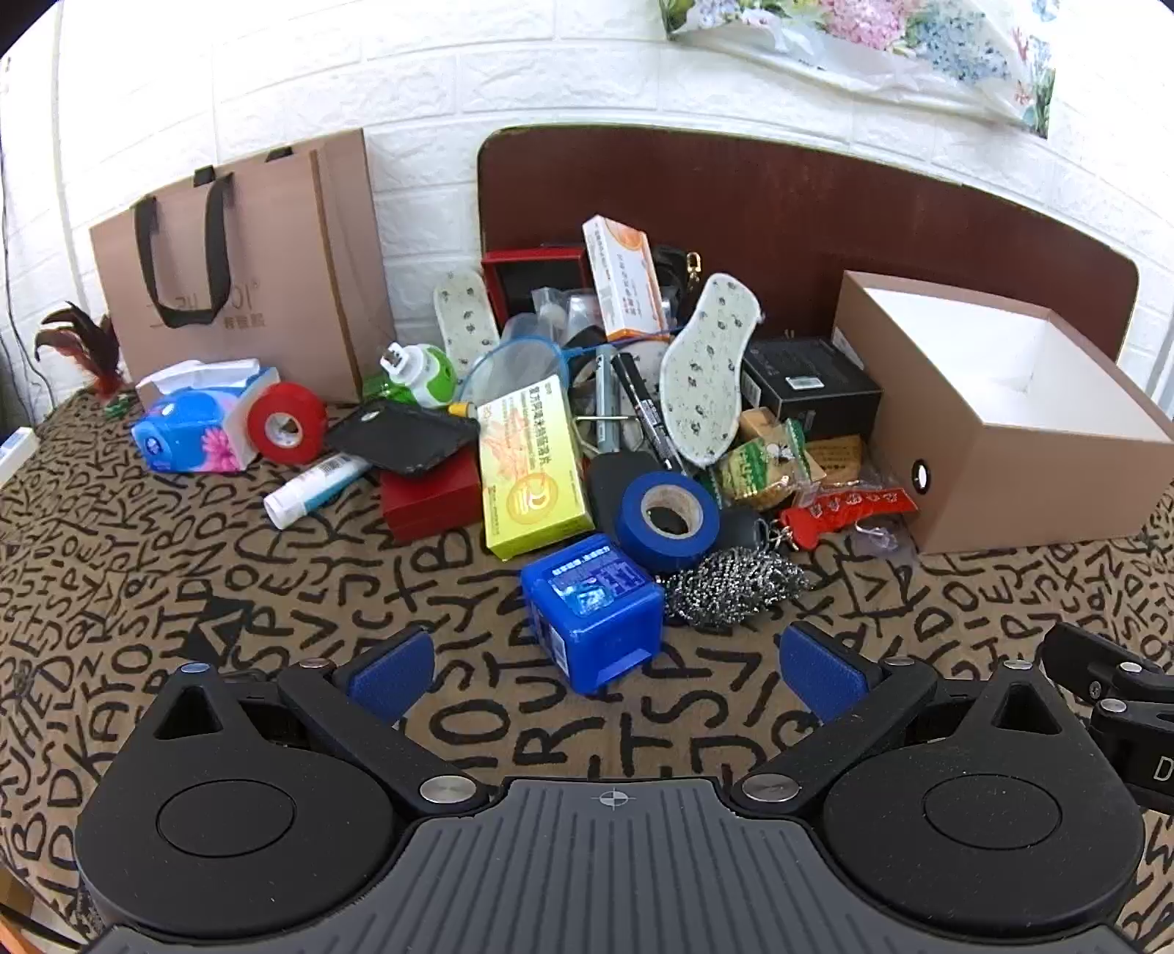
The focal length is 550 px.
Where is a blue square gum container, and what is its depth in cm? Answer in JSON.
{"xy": [596, 610], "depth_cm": 25.6}
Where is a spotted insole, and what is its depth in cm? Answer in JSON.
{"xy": [703, 362], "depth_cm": 42.4}
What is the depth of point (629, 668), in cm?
28.6
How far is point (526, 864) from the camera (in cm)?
4.8
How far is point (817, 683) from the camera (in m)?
0.118
